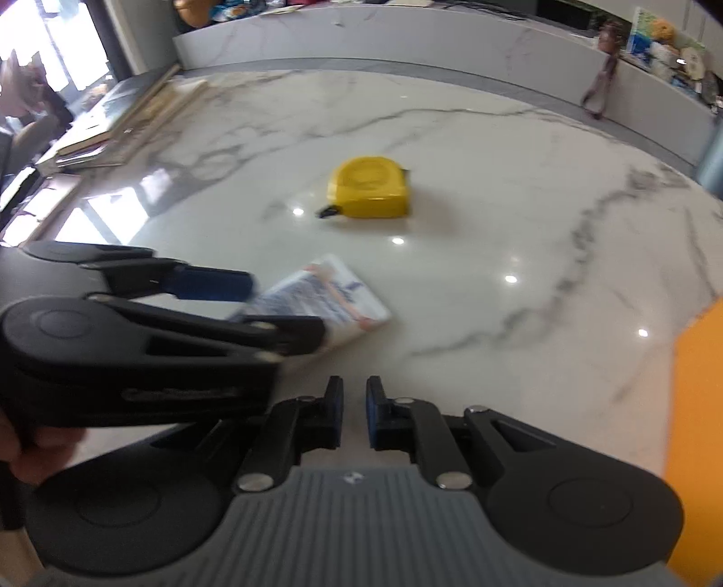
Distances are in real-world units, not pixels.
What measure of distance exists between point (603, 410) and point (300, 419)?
171 millimetres

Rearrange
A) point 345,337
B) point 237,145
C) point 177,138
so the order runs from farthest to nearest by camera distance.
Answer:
point 177,138 → point 237,145 → point 345,337

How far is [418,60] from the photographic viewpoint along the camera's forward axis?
4.190 ft

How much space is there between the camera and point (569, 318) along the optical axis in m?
0.180

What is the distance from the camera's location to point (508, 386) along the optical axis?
0.544 ft

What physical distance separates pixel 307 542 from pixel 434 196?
24.0cm

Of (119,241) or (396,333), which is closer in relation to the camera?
(396,333)

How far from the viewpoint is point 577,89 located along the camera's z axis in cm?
100.8

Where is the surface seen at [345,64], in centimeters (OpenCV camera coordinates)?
(-4.7, -118.8, 137.1)

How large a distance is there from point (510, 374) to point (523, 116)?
11.69 inches

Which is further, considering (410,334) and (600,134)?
(600,134)

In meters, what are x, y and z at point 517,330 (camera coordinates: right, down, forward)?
(0.094, 0.015, 0.181)

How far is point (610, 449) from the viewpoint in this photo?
137mm

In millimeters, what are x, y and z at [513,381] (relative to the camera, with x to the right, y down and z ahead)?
(86, 42, 167)

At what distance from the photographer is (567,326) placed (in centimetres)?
17.8

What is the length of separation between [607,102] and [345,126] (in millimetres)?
1470

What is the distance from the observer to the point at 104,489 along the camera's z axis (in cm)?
4.3

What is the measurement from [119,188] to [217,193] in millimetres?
166

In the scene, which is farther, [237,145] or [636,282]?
[237,145]

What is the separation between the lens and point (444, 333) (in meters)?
0.186

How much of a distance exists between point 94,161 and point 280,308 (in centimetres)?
41.5

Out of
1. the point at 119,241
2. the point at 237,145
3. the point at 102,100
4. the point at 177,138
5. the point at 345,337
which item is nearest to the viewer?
the point at 345,337

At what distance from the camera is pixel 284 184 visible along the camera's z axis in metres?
0.266
